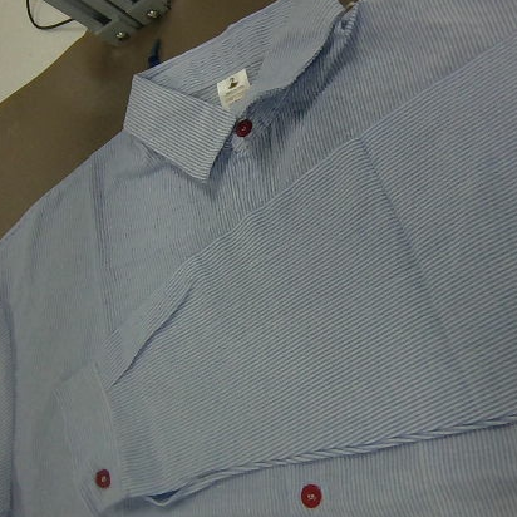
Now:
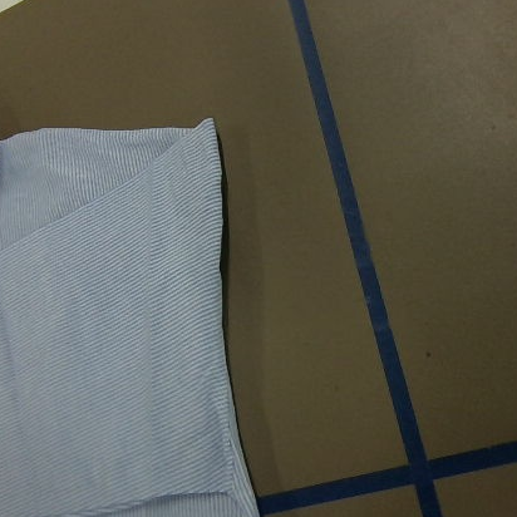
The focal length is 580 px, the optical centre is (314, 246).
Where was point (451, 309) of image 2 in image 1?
out of view
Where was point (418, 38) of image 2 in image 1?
out of view
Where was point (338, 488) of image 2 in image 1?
out of view
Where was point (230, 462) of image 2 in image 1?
out of view
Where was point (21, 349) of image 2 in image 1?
[423, 228]
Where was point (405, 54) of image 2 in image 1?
out of view
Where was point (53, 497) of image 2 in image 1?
[508, 394]
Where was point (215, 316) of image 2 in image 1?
out of view
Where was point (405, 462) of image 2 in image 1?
out of view
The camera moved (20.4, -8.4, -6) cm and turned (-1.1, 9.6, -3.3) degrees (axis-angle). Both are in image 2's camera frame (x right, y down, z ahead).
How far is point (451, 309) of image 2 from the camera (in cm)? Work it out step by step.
Match in image 1: out of view, so can't triangulate
Depth by eye ≈ 31.2 cm
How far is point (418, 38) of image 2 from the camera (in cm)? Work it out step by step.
Match in image 1: out of view, so can't triangulate
Depth by eye ≈ 34.7 cm
